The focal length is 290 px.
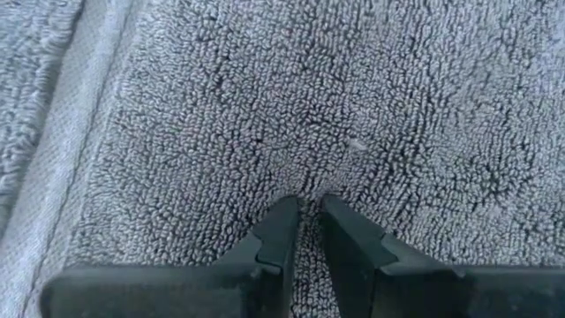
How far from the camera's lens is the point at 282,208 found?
0.090 m

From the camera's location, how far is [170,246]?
0.106 meters

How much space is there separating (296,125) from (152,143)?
53mm

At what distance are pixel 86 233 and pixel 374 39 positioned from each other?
0.424ft

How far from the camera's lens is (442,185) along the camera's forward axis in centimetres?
11.0

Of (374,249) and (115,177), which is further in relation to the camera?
(115,177)

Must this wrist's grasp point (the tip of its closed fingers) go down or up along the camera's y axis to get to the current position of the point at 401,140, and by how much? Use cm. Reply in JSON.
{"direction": "up", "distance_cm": 2.7}

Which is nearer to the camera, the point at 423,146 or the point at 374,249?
the point at 374,249

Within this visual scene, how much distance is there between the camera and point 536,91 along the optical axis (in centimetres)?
11.0

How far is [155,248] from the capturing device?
0.106 m

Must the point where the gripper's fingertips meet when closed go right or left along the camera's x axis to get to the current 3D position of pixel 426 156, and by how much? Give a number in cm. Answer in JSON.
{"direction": "right", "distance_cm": 4.4}

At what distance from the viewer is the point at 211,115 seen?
0.104 metres

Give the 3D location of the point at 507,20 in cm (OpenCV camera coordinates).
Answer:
(8.7, -5.5, 11.0)

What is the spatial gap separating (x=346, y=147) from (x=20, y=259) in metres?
0.123

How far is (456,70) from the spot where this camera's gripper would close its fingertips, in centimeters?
7.9

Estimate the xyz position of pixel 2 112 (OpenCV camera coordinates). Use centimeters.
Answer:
(-9.9, -1.7, 9.9)

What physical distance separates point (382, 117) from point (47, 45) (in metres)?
0.125

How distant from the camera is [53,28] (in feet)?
0.334

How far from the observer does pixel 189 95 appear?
104 millimetres

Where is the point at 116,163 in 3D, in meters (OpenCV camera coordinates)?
(-0.062, 0.001, 0.104)

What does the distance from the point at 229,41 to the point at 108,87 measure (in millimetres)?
47

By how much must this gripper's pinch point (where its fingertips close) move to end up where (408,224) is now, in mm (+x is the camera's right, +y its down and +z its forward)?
(38, 5, 1)

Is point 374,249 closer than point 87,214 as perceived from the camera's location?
Yes

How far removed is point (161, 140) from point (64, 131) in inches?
1.38

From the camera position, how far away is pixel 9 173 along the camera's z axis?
10.0cm
